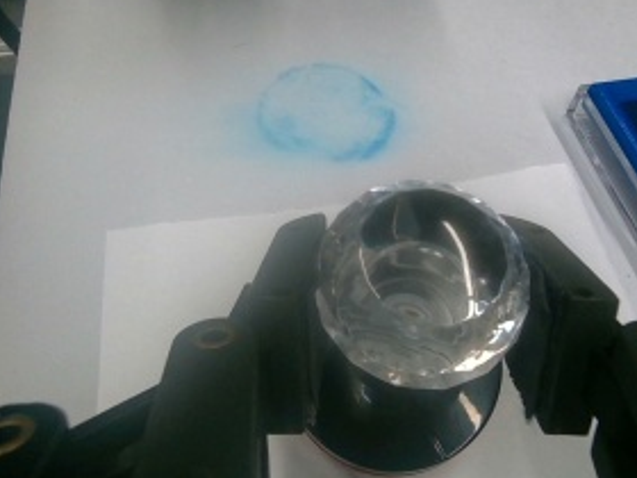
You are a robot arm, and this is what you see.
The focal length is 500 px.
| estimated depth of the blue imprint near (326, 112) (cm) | 17.4 |
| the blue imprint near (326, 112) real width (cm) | 4.9 |
